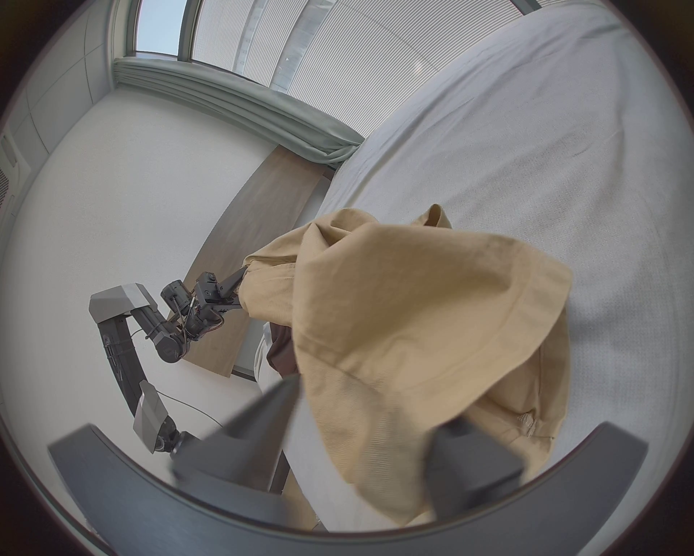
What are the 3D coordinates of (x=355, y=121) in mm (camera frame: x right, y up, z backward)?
(56, 1017, -1004)

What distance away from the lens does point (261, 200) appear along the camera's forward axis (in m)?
1.003

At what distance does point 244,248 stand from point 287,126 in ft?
2.737

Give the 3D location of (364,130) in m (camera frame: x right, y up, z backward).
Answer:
(0.117, 0.985, -1.049)

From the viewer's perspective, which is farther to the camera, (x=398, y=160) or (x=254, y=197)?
(x=254, y=197)

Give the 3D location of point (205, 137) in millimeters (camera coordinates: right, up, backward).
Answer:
(-987, 985, -914)

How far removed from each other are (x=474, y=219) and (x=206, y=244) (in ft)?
3.565

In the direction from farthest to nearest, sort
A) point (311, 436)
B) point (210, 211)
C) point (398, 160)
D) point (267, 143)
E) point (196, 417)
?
point (267, 143) → point (210, 211) → point (196, 417) → point (398, 160) → point (311, 436)

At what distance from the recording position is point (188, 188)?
0.836m

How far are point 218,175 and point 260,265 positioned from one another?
1118 millimetres

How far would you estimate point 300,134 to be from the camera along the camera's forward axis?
1017mm

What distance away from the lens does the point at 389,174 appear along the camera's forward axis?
427 mm

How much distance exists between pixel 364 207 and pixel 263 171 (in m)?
0.950

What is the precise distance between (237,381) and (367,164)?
45.36 inches

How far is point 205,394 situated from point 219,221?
0.894 meters

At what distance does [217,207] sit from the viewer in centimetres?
91.3

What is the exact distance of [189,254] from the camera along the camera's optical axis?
79.6cm

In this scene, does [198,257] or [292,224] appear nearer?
[198,257]

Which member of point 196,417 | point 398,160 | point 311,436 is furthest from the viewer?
point 196,417

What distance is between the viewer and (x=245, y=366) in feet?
2.677

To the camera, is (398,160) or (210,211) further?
(210,211)

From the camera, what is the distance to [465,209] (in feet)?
0.625

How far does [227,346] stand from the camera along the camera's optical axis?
0.772 meters
